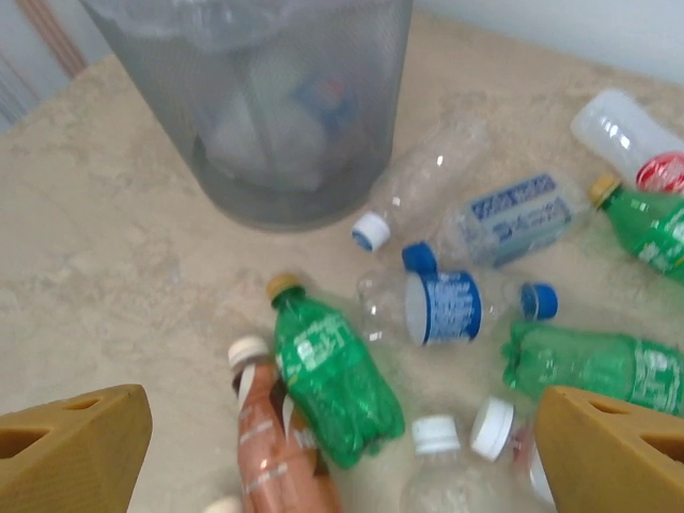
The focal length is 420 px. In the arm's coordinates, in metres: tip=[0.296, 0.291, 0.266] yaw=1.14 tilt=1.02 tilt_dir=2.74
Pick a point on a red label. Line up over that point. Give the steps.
Red label: at (661, 175)
Spot straight below the gripper: (362, 479)
Error right in the image ~ 0.276 m
Error up in the image ~ 0.238 m
Image right, in the arm's axes = (cos(yaw), sin(yaw)) = (cos(1.14), sin(1.14)) = (0.418, 0.909)
Image up, in the arm's axes = (-sin(yaw), cos(yaw)) = (-0.909, 0.418)
Move = error right * image right + error up * image up = 0.276 * (0.418, 0.909) + 0.238 * (-0.909, 0.418) = (-0.101, 0.350) m
New position = tip + move = (0.296, 0.291) + (-0.101, 0.350) = (0.195, 0.641) m
Distance to move = sqrt((-0.101)**2 + 0.350**2) = 0.364 m
Already lined up (within 0.02 m)? 0.364 >= 0.02, so no
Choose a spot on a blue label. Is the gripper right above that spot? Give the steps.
Blue label: at (452, 294)
Spot straight below the gripper: (362, 479)
Error right in the image ~ 0.071 m
Error up in the image ~ 0.116 m
Image right, in the arm's axes = (cos(yaw), sin(yaw)) = (cos(1.14), sin(1.14)) = (0.418, 0.909)
Image up, in the arm's axes = (-sin(yaw), cos(yaw)) = (-0.909, 0.418)
Move = error right * image right + error up * image up = 0.071 * (0.418, 0.909) + 0.116 * (-0.909, 0.418) = (-0.076, 0.113) m
New position = tip + move = (0.296, 0.291) + (-0.076, 0.113) = (0.220, 0.404) m
Distance to move = sqrt((-0.076)**2 + 0.113**2) = 0.136 m
Lined up (within 0.02 m)? 0.136 >= 0.02, so no
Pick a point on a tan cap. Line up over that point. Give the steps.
Tan cap: at (281, 282)
Spot straight below the gripper: (362, 479)
Error right in the image ~ -0.064 m
Error up in the image ~ 0.147 m
Image right, in the arm's axes = (cos(yaw), sin(yaw)) = (cos(1.14), sin(1.14)) = (0.418, 0.909)
Image up, in the arm's axes = (-sin(yaw), cos(yaw)) = (-0.909, 0.418)
Move = error right * image right + error up * image up = -0.064 * (0.418, 0.909) + 0.147 * (-0.909, 0.418) = (-0.160, 0.003) m
New position = tip + move = (0.296, 0.291) + (-0.160, 0.003) = (0.136, 0.294) m
Distance to move = sqrt((-0.160)**2 + 0.003**2) = 0.160 m
Already lined up (within 0.02 m)? 0.160 >= 0.02, so no
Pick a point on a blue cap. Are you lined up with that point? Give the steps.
Blue cap: at (538, 296)
Spot straight below the gripper: (362, 479)
Error right in the image ~ 0.144 m
Error up in the image ~ 0.125 m
Image right, in the arm's axes = (cos(yaw), sin(yaw)) = (cos(1.14), sin(1.14)) = (0.418, 0.909)
Image up, in the arm's axes = (-sin(yaw), cos(yaw)) = (-0.909, 0.418)
Move = error right * image right + error up * image up = 0.144 * (0.418, 0.909) + 0.125 * (-0.909, 0.418) = (-0.053, 0.183) m
New position = tip + move = (0.296, 0.291) + (-0.053, 0.183) = (0.243, 0.474) m
Distance to move = sqrt((-0.053)**2 + 0.183**2) = 0.191 m
Lined up (within 0.02 m)? 0.191 >= 0.02, so no
